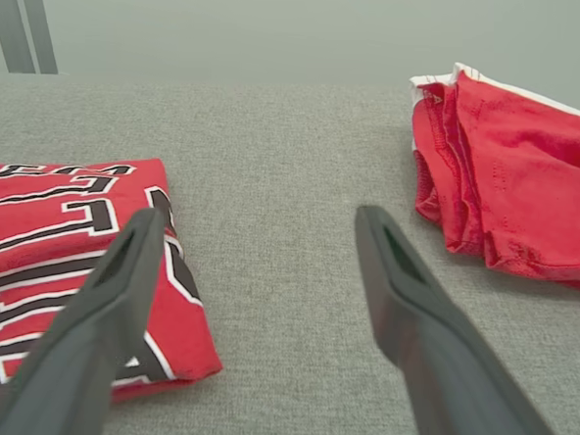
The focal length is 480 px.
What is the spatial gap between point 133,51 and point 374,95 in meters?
0.443

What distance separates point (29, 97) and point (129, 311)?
0.373m

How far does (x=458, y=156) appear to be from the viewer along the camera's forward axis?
28.7 cm

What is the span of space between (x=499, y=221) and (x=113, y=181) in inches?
7.62

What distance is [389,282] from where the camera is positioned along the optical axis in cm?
8.8

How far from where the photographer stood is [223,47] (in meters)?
0.715

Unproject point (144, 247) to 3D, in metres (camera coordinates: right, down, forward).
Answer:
(-0.028, 0.006, 0.090)

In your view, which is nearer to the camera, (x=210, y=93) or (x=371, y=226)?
(x=371, y=226)

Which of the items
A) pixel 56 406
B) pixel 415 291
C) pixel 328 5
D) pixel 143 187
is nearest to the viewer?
pixel 56 406

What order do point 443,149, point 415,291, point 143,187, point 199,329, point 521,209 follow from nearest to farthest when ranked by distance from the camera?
1. point 415,291
2. point 199,329
3. point 143,187
4. point 521,209
5. point 443,149

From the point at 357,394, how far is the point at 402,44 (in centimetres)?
63.3

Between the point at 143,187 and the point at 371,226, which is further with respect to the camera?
the point at 143,187

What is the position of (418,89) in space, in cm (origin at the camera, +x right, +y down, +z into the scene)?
(9.2, -9.3, 35.5)

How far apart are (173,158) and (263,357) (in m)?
0.159

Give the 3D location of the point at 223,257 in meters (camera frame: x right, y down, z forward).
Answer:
(-0.035, 0.021, 0.253)

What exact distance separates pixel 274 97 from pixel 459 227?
8.41 inches

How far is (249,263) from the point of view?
0.827 ft

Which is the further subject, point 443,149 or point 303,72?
point 303,72

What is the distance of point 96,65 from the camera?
0.721 meters

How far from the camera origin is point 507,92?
327mm

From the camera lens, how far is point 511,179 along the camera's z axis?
27.2 cm

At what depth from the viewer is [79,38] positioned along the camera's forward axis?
0.694 metres

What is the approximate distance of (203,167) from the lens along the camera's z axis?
12.29 inches
